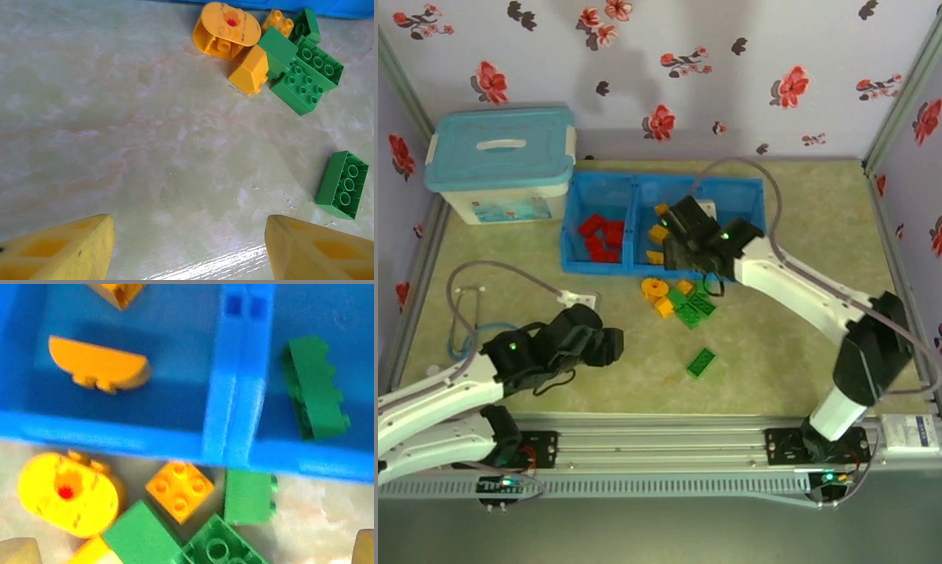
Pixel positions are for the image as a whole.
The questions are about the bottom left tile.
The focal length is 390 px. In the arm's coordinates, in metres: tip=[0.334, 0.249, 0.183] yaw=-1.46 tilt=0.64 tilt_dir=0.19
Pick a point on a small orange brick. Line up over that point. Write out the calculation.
Small orange brick: at (179, 489)
Spot straight below the gripper: (212, 507)
Error right in the picture ≈ -0.020 m
Error up in the picture ≈ 0.011 m
Picture right, in the arm's axes = (cos(yaw), sin(yaw)) = (cos(-1.46), sin(-1.46)) = (0.111, -0.994)
Picture up, in the arm's axes = (-sin(yaw), cos(yaw)) = (0.994, 0.111)
Move = error right × picture right + error up × picture up = -0.020 × (0.111, -0.994) + 0.011 × (0.994, 0.111) = (0.009, 0.021) m
New position = tip + move = (0.334, 0.249) + (0.009, 0.021) = (0.343, 0.270) m
Length of the move = √(0.009² + 0.021²) = 0.023 m
Lined up already (within 0.02 m)? 0.023 ≥ 0.02, so no
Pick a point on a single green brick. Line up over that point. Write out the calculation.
Single green brick: at (315, 387)
Spot straight below the gripper: (212, 507)
Error right in the picture ≈ 0.065 m
Error up in the picture ≈ 0.070 m
Picture right, in the arm's axes = (cos(yaw), sin(yaw)) = (cos(-1.46), sin(-1.46)) = (0.111, -0.994)
Picture up, in the arm's axes = (-sin(yaw), cos(yaw)) = (0.994, 0.111)
Move = error right × picture right + error up × picture up = 0.065 × (0.111, -0.994) + 0.070 × (0.994, 0.111) = (0.077, -0.057) m
New position = tip + move = (0.334, 0.249) + (0.077, -0.057) = (0.411, 0.192) m
Length of the move = √(0.077² + (-0.057)²) = 0.096 m
Lined up already (within 0.02 m)? 0.096 ≥ 0.02, so no
